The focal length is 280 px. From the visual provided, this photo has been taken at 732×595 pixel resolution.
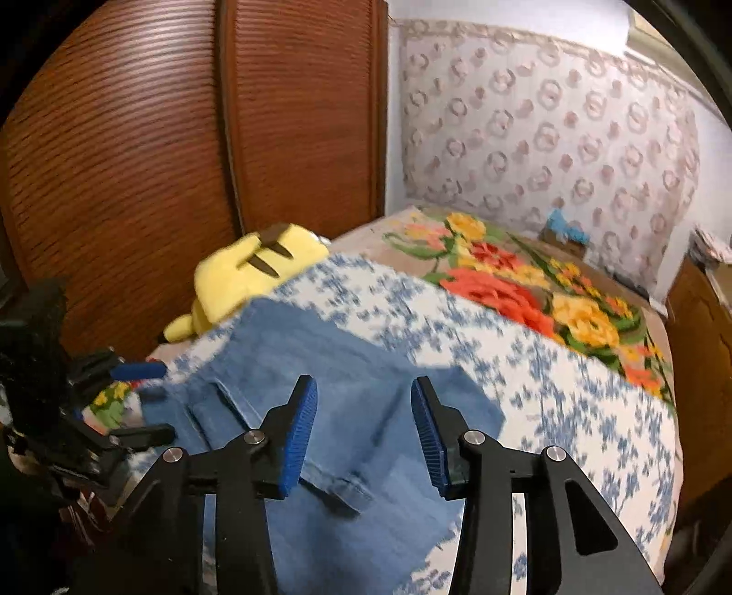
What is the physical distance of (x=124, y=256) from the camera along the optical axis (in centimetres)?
52.3

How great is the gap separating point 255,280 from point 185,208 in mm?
301

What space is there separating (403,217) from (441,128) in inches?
42.18

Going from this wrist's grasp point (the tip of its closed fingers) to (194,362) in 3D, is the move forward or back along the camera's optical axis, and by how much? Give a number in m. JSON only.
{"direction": "forward", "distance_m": 0.189}

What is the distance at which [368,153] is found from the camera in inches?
44.56

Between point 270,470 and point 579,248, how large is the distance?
196.5 cm

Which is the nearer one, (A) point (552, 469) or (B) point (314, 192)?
(A) point (552, 469)

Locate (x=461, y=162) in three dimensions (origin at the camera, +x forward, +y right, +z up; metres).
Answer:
(1.780, 0.733, 1.103)

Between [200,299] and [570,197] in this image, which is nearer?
[200,299]

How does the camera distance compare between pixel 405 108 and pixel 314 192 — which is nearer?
pixel 314 192

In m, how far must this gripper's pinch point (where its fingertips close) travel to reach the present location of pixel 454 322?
0.308

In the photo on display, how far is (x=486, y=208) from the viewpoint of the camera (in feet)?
6.124

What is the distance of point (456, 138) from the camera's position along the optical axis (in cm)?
169.0

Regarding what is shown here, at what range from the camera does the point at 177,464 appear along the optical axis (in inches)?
2.54

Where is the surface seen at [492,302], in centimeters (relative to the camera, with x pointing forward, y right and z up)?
(83.6, 41.5, 4.0)

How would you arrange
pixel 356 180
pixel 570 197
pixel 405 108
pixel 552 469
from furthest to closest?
pixel 405 108
pixel 570 197
pixel 356 180
pixel 552 469

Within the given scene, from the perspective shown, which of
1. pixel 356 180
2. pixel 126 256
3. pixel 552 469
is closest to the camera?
pixel 552 469

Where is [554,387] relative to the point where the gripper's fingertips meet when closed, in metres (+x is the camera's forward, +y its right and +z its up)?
(0.181, 0.256, -0.060)

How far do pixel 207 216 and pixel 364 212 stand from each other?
2.546 ft

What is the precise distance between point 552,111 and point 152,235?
7.059ft

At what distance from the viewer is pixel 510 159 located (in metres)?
1.558

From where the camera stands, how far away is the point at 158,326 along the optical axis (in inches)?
26.73

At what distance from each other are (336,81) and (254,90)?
0.367 m

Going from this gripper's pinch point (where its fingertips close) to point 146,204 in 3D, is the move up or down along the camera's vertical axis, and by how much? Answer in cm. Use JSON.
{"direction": "up", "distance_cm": 30.8}

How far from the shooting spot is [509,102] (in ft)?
4.302

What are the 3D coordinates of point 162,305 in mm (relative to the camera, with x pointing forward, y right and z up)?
(672, -554, 27)

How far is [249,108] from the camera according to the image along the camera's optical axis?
2.041 feet
